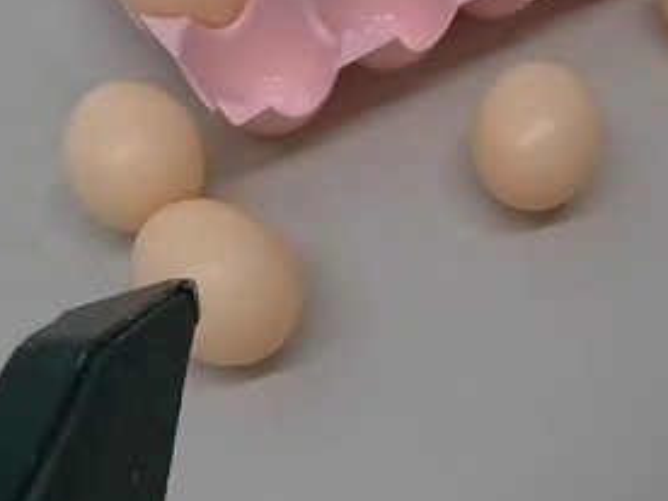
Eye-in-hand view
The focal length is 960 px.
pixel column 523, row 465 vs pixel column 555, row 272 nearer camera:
Pixel column 523, row 465
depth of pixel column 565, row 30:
32.9 centimeters
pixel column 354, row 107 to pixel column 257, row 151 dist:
3.5 centimeters
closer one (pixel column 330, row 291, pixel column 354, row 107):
Pixel column 330, row 291
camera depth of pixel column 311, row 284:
26.8 centimeters
